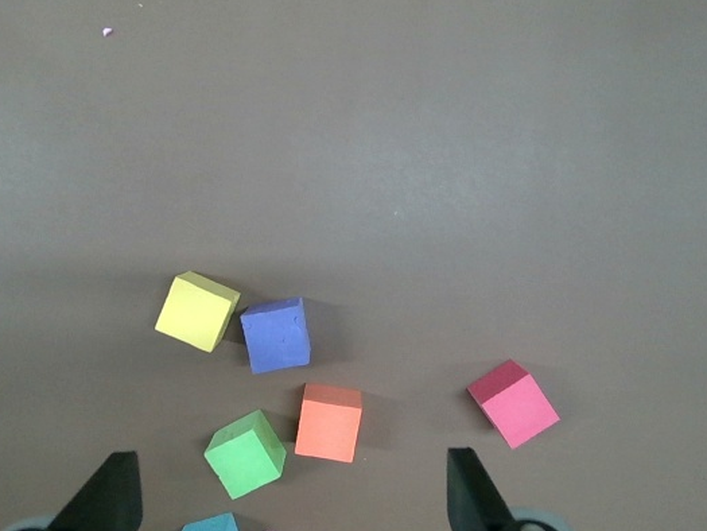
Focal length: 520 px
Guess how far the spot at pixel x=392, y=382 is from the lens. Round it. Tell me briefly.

Roughly 0.59 m.

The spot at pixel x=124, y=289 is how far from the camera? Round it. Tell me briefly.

About 0.57 m.

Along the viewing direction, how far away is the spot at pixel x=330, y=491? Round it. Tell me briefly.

Depth: 0.60 m.

